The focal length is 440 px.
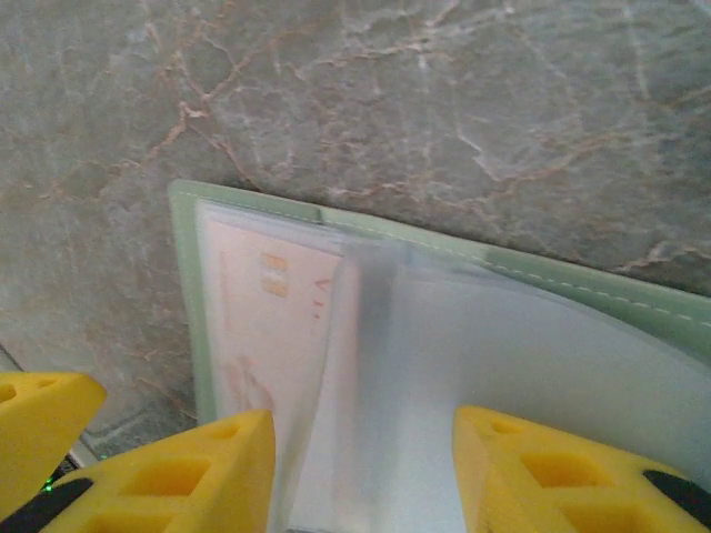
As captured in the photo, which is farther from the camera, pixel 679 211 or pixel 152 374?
pixel 152 374

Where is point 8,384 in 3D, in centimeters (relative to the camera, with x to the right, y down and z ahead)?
(-12.8, 4.4, 15.6)

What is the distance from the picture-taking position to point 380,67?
95mm

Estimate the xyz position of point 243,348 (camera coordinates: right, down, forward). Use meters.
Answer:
(-0.036, 0.027, 0.136)

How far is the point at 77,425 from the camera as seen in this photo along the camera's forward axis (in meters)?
0.162

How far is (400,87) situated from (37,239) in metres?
0.260

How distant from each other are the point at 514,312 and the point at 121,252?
0.577ft

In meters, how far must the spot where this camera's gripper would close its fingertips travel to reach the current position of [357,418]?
0.019

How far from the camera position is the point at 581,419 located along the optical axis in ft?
0.264

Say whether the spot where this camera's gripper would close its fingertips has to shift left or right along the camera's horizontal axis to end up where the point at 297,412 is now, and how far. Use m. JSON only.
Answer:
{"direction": "left", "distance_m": 0.019}

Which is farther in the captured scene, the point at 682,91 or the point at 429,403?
the point at 429,403

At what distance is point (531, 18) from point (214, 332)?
0.408 feet

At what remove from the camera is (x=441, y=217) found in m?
0.095

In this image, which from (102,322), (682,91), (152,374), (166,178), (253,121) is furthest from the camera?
(102,322)

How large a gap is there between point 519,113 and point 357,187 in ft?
0.135

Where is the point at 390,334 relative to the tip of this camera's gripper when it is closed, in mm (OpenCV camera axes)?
(7, -19, 5)

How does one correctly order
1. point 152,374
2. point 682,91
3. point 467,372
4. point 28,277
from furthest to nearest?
point 28,277 → point 152,374 → point 467,372 → point 682,91

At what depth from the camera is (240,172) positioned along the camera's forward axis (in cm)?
13.1

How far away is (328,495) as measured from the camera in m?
0.125

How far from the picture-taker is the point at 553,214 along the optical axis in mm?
81

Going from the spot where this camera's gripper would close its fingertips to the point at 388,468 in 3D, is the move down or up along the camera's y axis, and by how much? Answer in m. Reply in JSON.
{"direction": "down", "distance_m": 0.018}

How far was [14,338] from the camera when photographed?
0.349m

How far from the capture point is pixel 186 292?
0.535 ft

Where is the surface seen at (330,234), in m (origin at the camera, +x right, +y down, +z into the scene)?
(-0.007, -0.007, 0.107)

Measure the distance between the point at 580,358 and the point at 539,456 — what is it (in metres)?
0.020

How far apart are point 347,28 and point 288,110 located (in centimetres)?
2.6

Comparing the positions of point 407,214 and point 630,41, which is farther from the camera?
point 407,214
